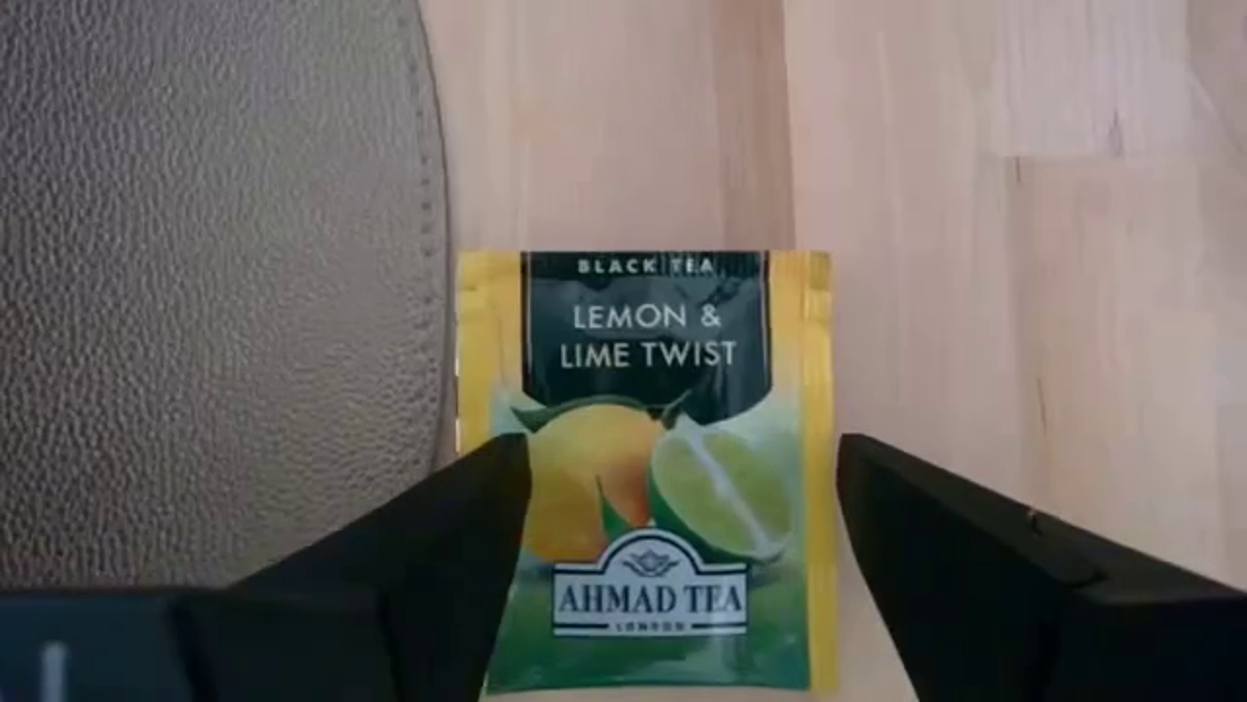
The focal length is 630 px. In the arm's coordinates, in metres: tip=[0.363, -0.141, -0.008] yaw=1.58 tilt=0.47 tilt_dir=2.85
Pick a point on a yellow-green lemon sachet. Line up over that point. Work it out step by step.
Yellow-green lemon sachet: at (649, 474)
Going straight down, the gripper lands at: (687, 466)
Gap right in the image ≈ -0.007 m
Gap up in the image ≈ -0.001 m
Image right, in the arm's axes = (cos(yaw), sin(yaw)) = (cos(1.58), sin(1.58)) = (-0.009, 1.000)
Image up, in the arm's axes = (-sin(yaw), cos(yaw)) = (-1.000, -0.009)
Move = gap right × image right + gap up × image up = -0.007 × (-0.009, 1.000) + (-0.001) × (-1.000, -0.009) = (0.001, -0.007) m
Goal = tip + move = (0.363, -0.141) + (0.001, -0.007) = (0.364, -0.148) m
Length of the move = √(0.001² + (-0.007)²) = 0.007 m
Lined up to begin with (within 0.02 m)? 0.007 < 0.02, so yes
